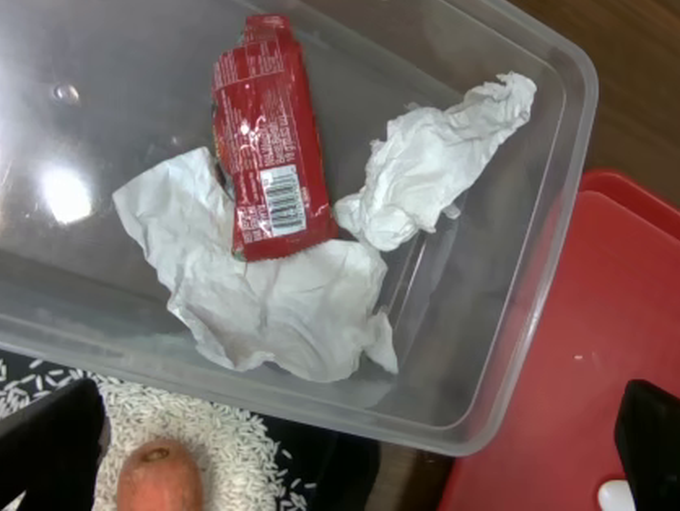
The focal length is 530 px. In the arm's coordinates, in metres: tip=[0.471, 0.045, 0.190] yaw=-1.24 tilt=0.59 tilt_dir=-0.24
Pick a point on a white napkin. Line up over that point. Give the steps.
White napkin: at (269, 310)
Going straight down, the gripper lands at: (244, 302)
Gap right in the picture ≈ 0.013 m
Gap up in the picture ≈ -0.005 m
Picture right, in the arm's axes = (cos(yaw), sin(yaw)) = (cos(-1.24), sin(-1.24)) = (0.325, -0.946)
Picture up, in the arm's axes = (-sin(yaw), cos(yaw)) = (0.946, 0.325)
Move = gap right × picture right + gap up × picture up = 0.013 × (0.325, -0.946) + (-0.005) × (0.946, 0.325) = (-0.001, -0.014) m
Goal = tip + move = (0.471, 0.045) + (-0.001, -0.014) = (0.470, 0.031) m
Distance to move = √((-0.001)² + (-0.014)²) = 0.014 m
Lined up to begin with (within 0.02 m)? 0.014 < 0.02, so yes
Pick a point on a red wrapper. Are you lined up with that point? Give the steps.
Red wrapper: at (264, 127)
Going straight down, the gripper lands at: (244, 302)
Gap right in the picture ≈ 0.008 m
Gap up in the picture ≈ 0.082 m
Picture right, in the arm's axes = (cos(yaw), sin(yaw)) = (cos(-1.24), sin(-1.24)) = (0.325, -0.946)
Picture up, in the arm's axes = (-sin(yaw), cos(yaw)) = (0.946, 0.325)
Move = gap right × picture right + gap up × picture up = 0.008 × (0.325, -0.946) + 0.082 × (0.946, 0.325) = (0.080, 0.019) m
Goal = tip + move = (0.471, 0.045) + (0.080, 0.019) = (0.551, 0.064) m
Distance to move = √(0.080² + 0.019²) = 0.082 m
Lined up (within 0.02 m)? 0.082 ≥ 0.02, so no
